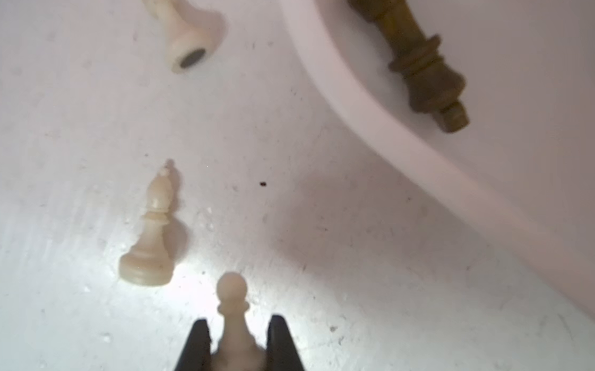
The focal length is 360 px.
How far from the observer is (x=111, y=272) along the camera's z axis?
0.451ft

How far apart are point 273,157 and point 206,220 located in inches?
1.34

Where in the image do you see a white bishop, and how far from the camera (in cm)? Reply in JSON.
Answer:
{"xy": [153, 235], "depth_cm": 12.8}

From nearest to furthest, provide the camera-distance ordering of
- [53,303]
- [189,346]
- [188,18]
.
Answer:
[189,346]
[188,18]
[53,303]

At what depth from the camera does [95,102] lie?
0.123m

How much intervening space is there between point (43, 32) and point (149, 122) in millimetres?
53

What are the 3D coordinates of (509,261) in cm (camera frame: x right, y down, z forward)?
(7.1, 2.3, 14.1)

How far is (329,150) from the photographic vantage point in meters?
0.131

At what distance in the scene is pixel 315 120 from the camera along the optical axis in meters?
0.129

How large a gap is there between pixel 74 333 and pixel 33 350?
0.021 metres

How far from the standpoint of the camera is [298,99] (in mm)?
127

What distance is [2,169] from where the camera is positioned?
12.7cm

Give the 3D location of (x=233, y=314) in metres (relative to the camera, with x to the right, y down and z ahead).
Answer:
(-0.018, 0.031, 0.097)

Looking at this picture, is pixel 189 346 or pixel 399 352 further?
pixel 399 352

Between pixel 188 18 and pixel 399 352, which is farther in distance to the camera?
pixel 399 352

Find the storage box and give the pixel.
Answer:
[353, 124]

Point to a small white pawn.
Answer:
(233,297)

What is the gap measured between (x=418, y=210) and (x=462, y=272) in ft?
0.084

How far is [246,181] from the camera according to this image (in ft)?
0.433

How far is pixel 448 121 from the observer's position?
117 mm

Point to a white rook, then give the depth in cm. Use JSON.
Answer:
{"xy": [180, 24], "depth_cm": 11.4}
